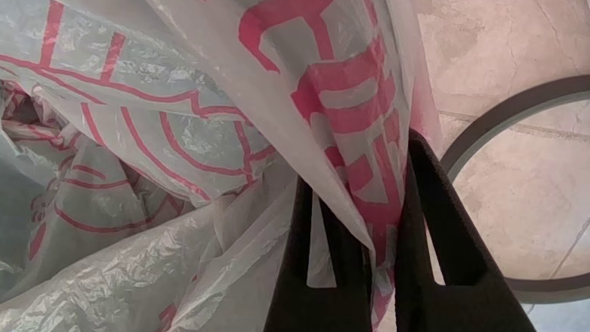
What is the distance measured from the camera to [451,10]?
0.33m

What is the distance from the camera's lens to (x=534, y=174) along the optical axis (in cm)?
41.0

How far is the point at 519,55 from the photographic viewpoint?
348 mm

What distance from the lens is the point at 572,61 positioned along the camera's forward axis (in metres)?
0.35

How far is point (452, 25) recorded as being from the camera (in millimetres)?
335

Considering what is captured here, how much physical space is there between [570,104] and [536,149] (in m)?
0.05

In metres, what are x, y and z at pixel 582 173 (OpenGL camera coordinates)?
(0.256, -0.007, -0.410)

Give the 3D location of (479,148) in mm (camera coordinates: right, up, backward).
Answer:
(156, 15, -396)

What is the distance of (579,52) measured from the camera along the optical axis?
0.35 meters

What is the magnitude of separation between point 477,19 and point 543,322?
0.37m

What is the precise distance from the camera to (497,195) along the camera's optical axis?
0.42 m

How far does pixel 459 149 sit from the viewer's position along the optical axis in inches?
15.55

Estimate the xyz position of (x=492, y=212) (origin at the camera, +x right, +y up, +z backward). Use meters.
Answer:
(0.184, -0.043, -0.437)

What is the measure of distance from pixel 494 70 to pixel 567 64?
5.8 centimetres

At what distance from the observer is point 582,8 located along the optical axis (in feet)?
1.07
